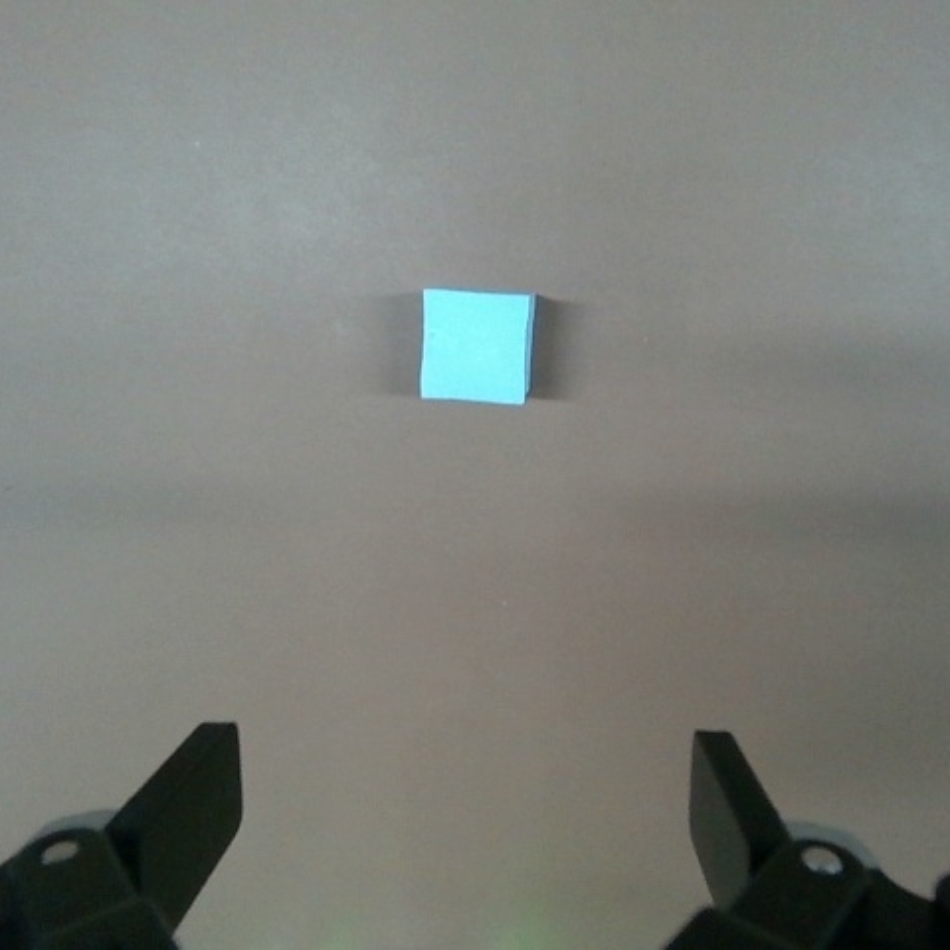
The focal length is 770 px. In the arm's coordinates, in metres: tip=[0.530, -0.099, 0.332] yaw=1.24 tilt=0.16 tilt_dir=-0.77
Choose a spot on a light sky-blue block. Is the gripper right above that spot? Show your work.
Light sky-blue block: pixel (475, 351)
Going straight down, the gripper lands at: (534, 457)
Gap right in the picture ≈ -0.029 m
Gap up in the picture ≈ 0.072 m
Picture right, in the arm's axes = (cos(yaw), sin(yaw)) = (cos(1.24), sin(1.24)) = (0.325, 0.946)
Picture up, in the arm's axes = (-sin(yaw), cos(yaw)) = (-0.946, 0.325)
Move = gap right × picture right + gap up × picture up = -0.029 × (0.325, 0.946) + 0.072 × (-0.946, 0.325) = (-0.078, -0.004) m
New position = tip + move = (0.530, -0.099) + (-0.078, -0.004) = (0.452, -0.103) m
Distance to move = √((-0.078)² + (-0.004)²) = 0.078 m
Lined up (within 0.02 m)? 0.078 ≥ 0.02, so no
